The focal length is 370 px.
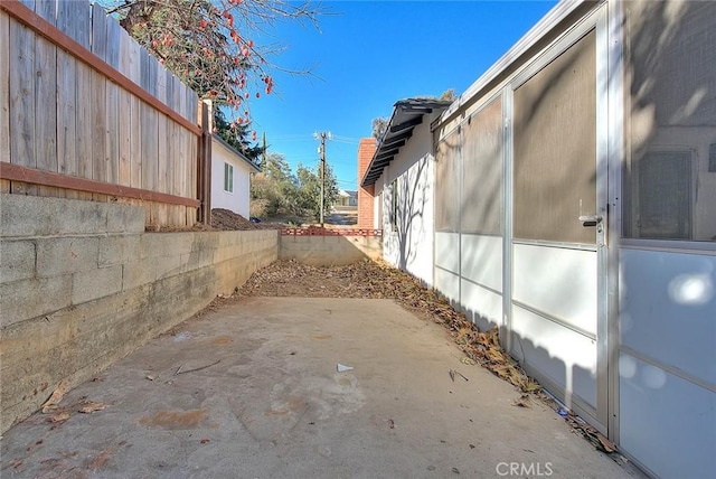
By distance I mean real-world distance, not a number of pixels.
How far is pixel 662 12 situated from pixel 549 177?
49.4 inches

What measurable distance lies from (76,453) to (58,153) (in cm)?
208

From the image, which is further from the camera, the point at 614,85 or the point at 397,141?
the point at 397,141

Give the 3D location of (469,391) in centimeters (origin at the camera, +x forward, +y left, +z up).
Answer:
(299, -89, -122)

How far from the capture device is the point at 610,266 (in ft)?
7.43

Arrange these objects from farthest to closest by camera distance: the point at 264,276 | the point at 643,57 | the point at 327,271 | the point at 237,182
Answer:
the point at 237,182 > the point at 327,271 > the point at 264,276 > the point at 643,57

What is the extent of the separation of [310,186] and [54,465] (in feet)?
104

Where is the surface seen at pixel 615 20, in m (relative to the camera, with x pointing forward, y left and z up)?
(2.26, -1.57, 1.33)

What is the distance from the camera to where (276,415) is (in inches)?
98.9

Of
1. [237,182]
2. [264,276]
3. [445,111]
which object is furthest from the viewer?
[237,182]

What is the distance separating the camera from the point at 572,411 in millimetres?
2613

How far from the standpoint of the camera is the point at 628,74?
7.06 feet

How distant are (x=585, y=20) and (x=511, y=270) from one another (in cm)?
210

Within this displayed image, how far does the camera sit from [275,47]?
4758 millimetres

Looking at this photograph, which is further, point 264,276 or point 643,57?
point 264,276

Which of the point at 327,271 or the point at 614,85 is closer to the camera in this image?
the point at 614,85

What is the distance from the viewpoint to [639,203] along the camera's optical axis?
2.09 meters

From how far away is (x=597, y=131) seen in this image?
2.39 meters

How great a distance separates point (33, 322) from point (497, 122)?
14.2ft

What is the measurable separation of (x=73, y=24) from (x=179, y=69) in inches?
106

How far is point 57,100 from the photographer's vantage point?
2768mm

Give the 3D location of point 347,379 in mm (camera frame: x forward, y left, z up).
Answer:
(3129, 89, -1182)

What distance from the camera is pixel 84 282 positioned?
2.83 metres
